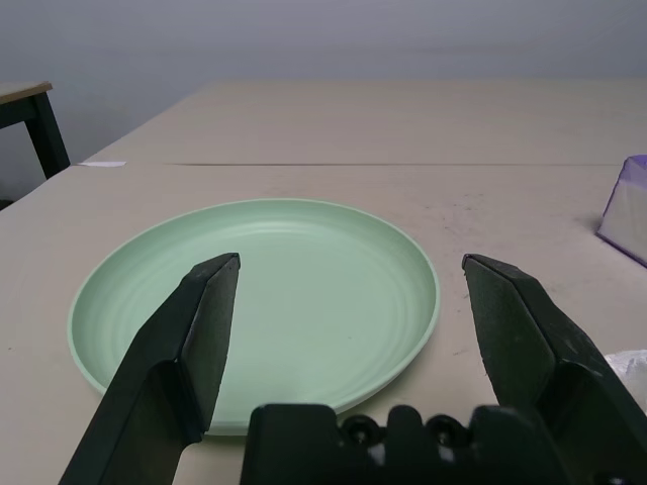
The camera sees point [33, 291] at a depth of 261 mm.
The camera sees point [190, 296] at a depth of 94 mm.
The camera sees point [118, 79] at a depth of 1184 mm.
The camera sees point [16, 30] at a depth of 1140 mm.
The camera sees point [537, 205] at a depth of 373 mm.
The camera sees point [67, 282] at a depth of 269 mm.
